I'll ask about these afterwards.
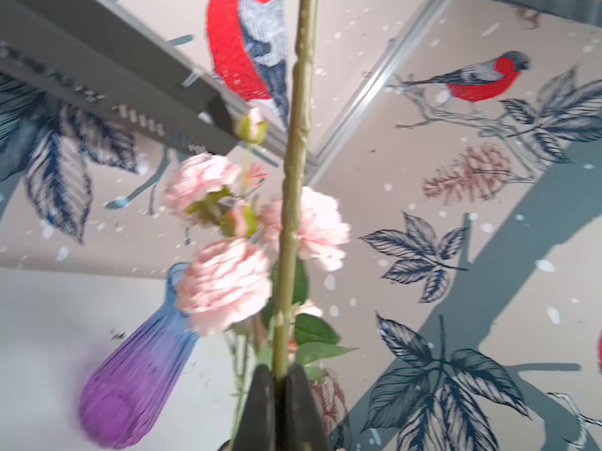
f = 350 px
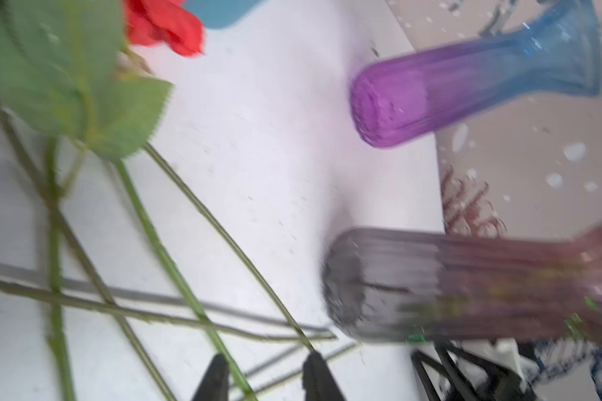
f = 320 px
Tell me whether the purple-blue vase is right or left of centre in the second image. right
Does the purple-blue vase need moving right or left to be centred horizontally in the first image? right
